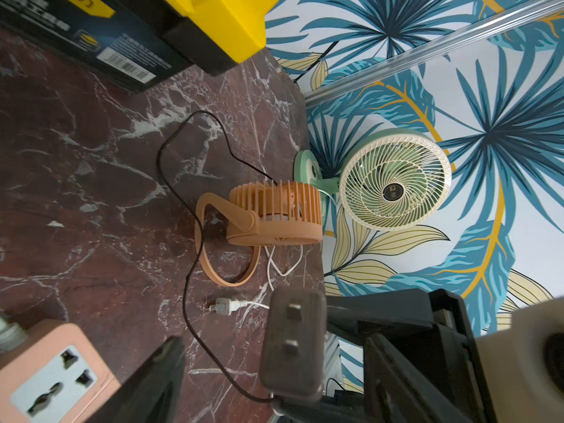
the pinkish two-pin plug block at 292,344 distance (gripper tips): 0.010 metres
